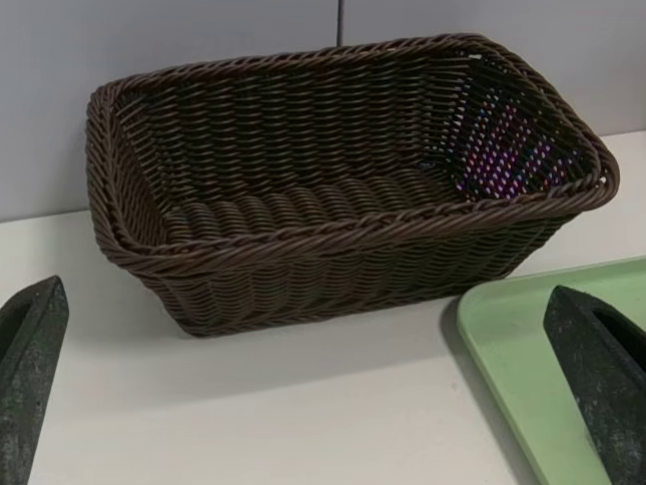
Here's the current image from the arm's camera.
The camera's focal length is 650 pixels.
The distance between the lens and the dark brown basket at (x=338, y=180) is 20.3 in.
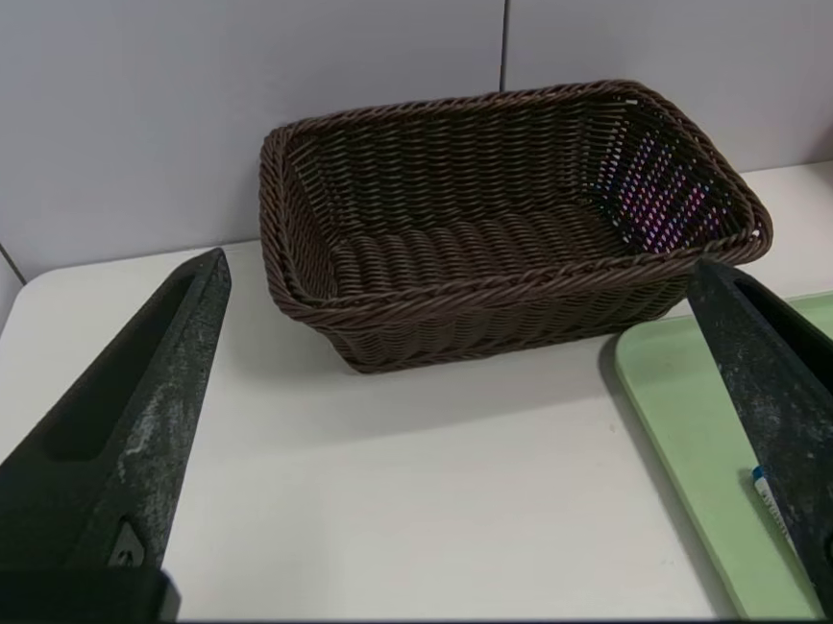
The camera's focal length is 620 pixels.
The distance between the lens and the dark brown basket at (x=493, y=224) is 20.0 in.
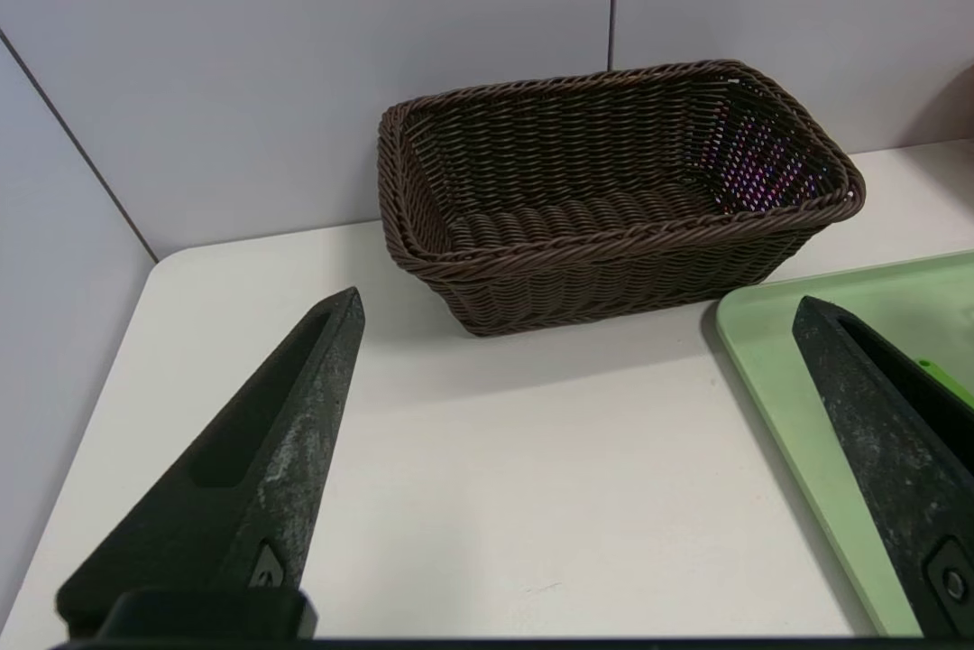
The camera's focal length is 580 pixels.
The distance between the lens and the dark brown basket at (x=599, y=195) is 20.0 in.
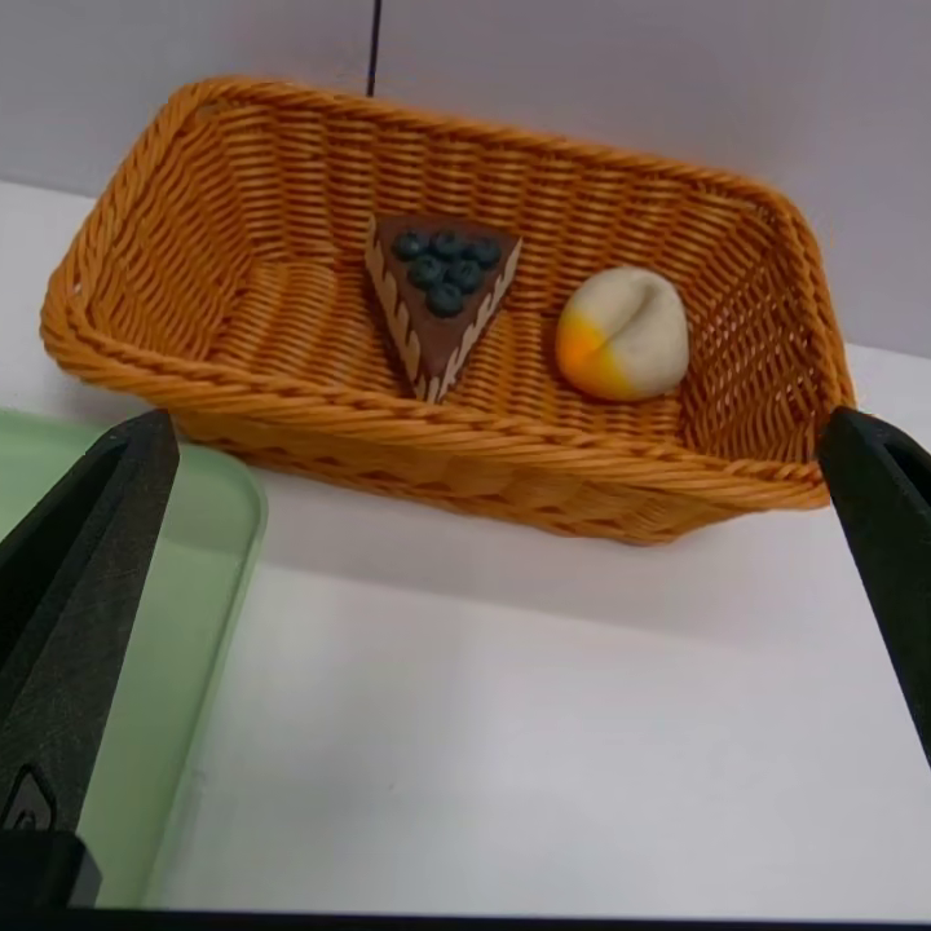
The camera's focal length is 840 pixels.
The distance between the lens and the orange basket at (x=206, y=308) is 15.3 in.
